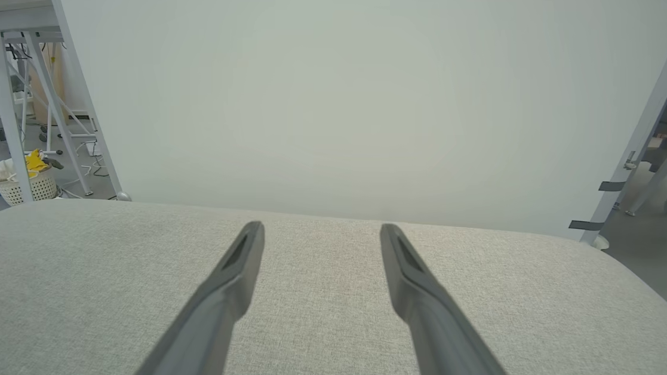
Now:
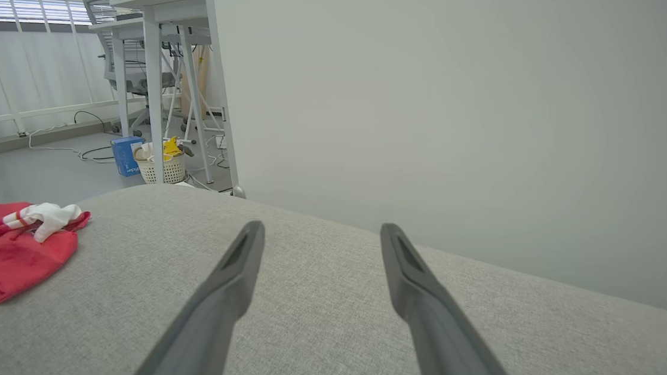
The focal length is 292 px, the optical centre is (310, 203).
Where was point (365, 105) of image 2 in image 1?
[225, 109]
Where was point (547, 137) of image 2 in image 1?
[349, 124]
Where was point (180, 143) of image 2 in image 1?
[44, 156]
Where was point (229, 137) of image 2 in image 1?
[102, 142]
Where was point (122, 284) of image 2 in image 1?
[36, 278]
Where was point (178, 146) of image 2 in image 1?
[43, 160]
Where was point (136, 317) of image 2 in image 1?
[57, 294]
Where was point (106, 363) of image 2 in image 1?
[44, 323]
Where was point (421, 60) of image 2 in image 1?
[259, 74]
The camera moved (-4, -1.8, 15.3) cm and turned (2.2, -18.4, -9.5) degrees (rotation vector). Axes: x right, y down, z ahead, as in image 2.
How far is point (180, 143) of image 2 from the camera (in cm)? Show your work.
In image 1: (44, 156)
Lens distortion: too large to triangulate
Estimated depth ≈ 153.9 cm
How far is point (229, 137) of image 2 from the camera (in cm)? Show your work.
In image 1: (102, 142)
Lens distortion: small
Corrected for the turn = (102, 142) rotated by (-2.2, 18.4, 9.5) degrees = (231, 140)
Parallax in y = 140 - 137 = 3 px, too small to triangulate
Estimated depth ≈ 76.8 cm
